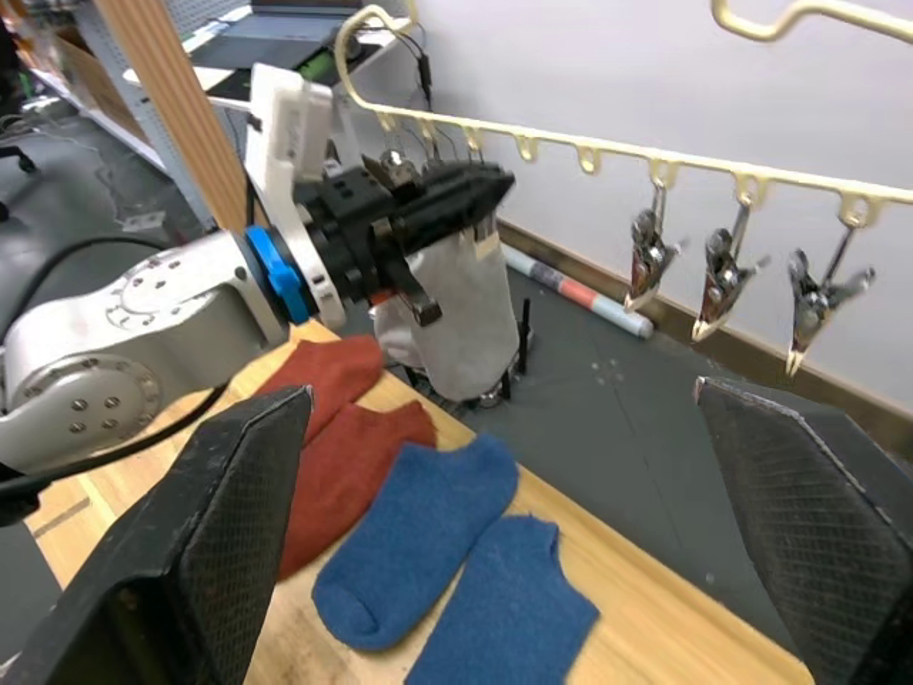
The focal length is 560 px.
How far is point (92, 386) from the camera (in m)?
0.23
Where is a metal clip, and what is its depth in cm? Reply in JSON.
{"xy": [723, 281], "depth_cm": 22.4}
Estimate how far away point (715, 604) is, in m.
0.34
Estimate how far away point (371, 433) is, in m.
0.45
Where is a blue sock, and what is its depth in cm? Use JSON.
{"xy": [381, 581], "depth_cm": 36.3}
